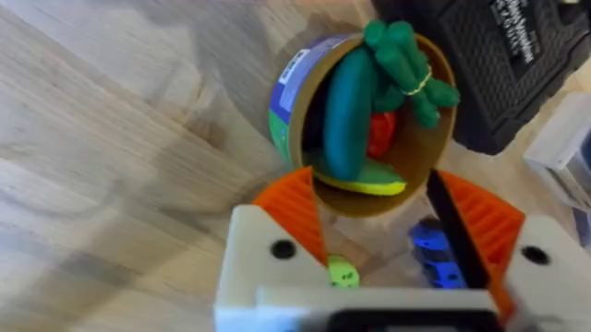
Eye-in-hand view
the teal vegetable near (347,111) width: 3.1cm
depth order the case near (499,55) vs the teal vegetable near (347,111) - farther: the case
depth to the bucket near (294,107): 22.4cm
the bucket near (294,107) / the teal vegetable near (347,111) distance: 3.5cm
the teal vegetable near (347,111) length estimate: 9.1cm
